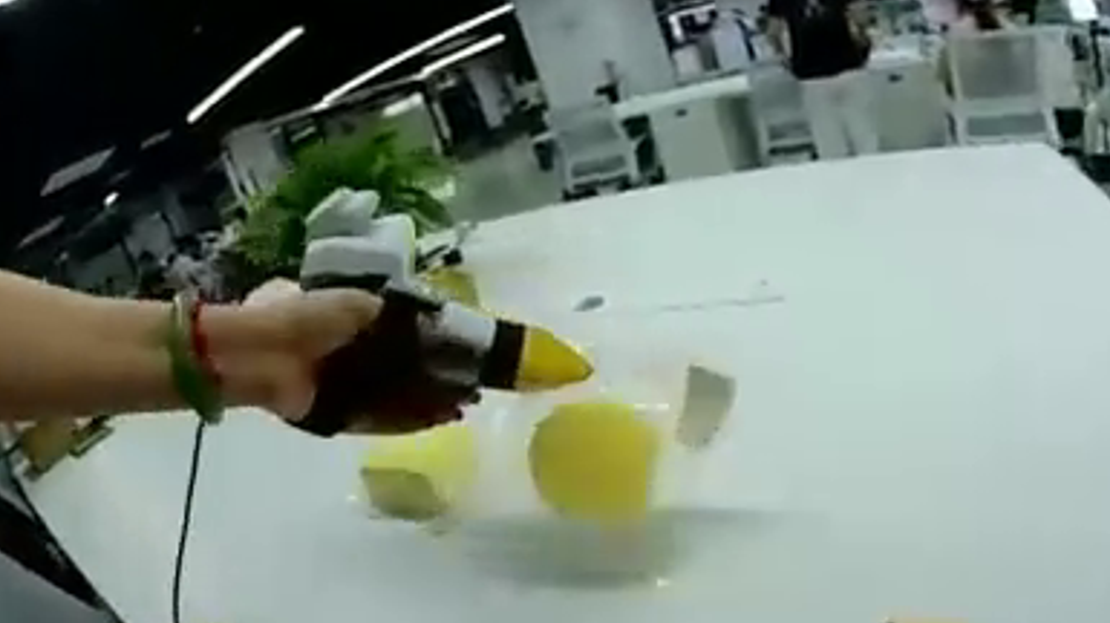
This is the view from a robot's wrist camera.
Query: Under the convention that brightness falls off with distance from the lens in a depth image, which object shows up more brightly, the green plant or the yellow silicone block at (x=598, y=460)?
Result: the yellow silicone block
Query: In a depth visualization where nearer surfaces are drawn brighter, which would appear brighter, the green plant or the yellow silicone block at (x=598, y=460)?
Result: the yellow silicone block
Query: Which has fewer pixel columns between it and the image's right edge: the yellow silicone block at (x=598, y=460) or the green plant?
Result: the yellow silicone block
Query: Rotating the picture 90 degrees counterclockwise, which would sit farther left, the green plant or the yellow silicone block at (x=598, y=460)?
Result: the green plant
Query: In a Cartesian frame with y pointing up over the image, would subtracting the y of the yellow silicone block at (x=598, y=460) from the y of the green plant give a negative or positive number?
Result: positive
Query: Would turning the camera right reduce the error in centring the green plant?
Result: no
